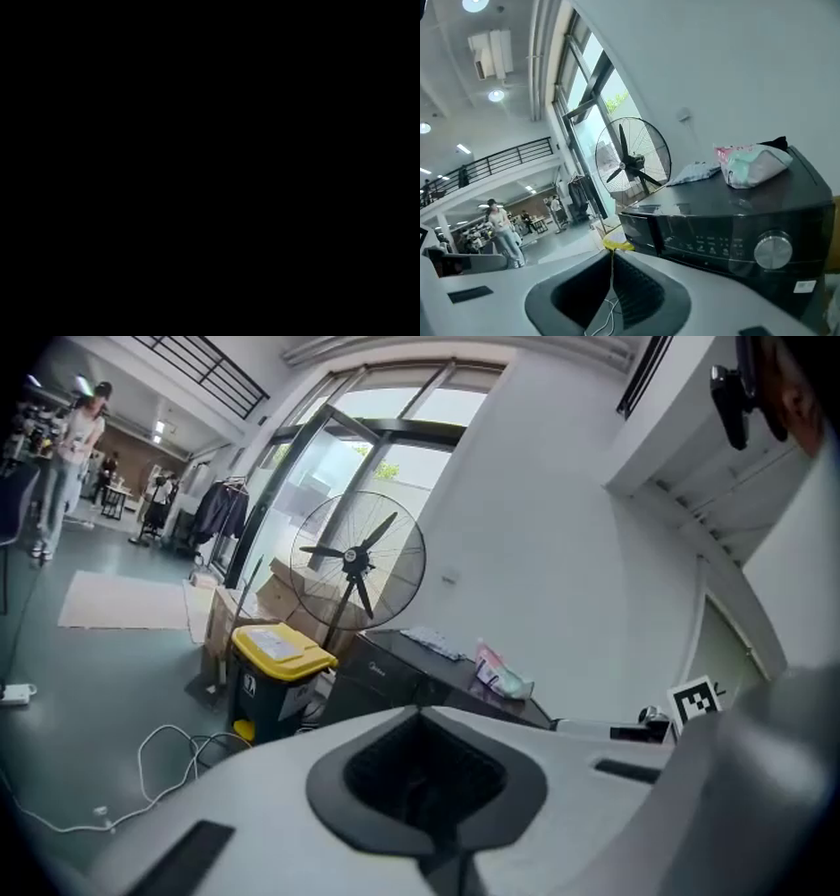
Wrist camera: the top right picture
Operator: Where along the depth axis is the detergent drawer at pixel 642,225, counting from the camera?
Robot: roughly 0.396 m
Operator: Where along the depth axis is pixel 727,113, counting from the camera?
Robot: roughly 0.746 m
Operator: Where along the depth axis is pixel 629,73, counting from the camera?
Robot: roughly 1.222 m
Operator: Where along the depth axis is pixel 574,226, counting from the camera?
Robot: roughly 3.665 m
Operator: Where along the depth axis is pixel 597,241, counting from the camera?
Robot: roughly 2.169 m
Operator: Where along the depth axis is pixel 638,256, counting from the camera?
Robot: roughly 0.086 m
